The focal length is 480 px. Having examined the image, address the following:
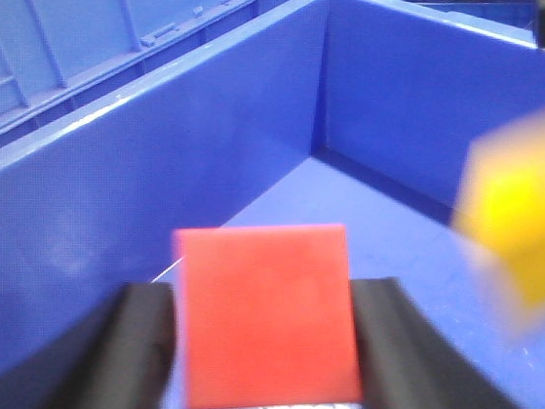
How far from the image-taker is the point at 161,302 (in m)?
0.101

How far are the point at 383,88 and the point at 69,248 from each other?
0.951 ft

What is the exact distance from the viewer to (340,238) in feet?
0.329

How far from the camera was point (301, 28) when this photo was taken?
1.358 feet

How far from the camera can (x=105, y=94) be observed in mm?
361

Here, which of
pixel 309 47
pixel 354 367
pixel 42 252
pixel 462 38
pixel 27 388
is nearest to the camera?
pixel 27 388

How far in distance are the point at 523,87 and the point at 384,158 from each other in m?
0.149

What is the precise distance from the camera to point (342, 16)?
1.366 feet

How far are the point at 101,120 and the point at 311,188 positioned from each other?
236 millimetres

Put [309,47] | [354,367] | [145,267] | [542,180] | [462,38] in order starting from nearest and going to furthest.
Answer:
1. [354,367]
2. [542,180]
3. [462,38]
4. [145,267]
5. [309,47]

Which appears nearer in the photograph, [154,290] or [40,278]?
[154,290]

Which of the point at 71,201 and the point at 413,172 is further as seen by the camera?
the point at 413,172

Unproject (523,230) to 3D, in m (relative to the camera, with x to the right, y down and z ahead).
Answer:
(0.079, 0.008, 0.157)

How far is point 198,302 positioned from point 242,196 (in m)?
0.358

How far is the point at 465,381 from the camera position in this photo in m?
0.076

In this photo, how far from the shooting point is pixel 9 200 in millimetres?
281

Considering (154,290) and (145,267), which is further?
(145,267)

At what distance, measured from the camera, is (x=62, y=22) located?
1.060 ft

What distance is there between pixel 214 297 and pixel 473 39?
0.330 meters

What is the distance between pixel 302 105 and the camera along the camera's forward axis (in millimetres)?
464

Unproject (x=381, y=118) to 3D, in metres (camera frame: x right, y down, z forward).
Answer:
(0.101, -0.080, 0.449)

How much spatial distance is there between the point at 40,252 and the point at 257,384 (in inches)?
10.30

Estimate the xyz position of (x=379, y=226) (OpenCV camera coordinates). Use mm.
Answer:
(99, 21, 448)
